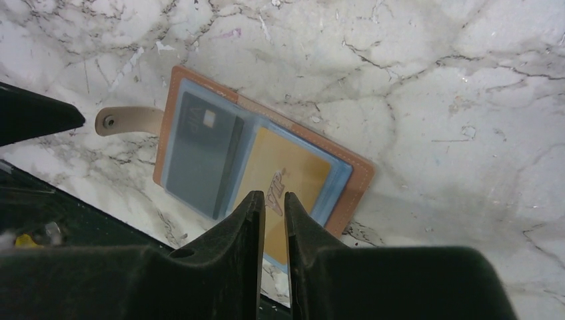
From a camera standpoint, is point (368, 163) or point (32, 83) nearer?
point (368, 163)

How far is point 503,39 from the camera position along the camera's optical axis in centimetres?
13.2

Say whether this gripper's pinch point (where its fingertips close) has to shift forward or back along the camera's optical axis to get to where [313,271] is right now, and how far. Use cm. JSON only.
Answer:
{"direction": "back", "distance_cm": 11.0}

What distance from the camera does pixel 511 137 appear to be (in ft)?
0.459

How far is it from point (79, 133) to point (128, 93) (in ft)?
0.296

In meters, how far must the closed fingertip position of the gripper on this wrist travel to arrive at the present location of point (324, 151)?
0.050

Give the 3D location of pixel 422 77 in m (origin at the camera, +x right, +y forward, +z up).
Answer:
(0.072, 0.150, 0.044)

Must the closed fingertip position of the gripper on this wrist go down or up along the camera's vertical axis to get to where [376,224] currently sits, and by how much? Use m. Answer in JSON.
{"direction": "down", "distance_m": 0.020}

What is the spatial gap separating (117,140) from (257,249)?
0.710 feet

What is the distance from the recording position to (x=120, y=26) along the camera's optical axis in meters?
0.228

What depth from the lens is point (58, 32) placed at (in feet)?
0.857

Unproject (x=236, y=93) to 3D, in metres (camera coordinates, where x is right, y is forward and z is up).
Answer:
(-0.033, 0.199, 0.047)

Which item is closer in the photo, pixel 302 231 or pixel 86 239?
pixel 302 231

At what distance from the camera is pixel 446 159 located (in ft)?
0.506

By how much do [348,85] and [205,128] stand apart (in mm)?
105

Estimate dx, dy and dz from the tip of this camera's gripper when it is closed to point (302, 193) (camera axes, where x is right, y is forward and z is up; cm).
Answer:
(1.7, 4.0, -0.2)

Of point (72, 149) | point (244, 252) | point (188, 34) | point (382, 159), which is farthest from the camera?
point (72, 149)

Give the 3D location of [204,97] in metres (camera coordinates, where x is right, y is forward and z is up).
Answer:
(-0.057, 0.207, 0.046)

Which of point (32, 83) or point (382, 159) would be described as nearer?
point (382, 159)

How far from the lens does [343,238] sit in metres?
0.192

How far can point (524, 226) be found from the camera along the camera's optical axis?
14.7 centimetres

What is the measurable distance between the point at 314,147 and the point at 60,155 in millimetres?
293

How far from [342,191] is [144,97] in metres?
0.175

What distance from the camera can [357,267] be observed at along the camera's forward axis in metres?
0.032

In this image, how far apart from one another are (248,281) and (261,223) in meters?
0.039

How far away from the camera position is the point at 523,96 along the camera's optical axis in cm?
13.4

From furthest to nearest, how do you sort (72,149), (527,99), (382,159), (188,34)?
1. (72,149)
2. (188,34)
3. (382,159)
4. (527,99)
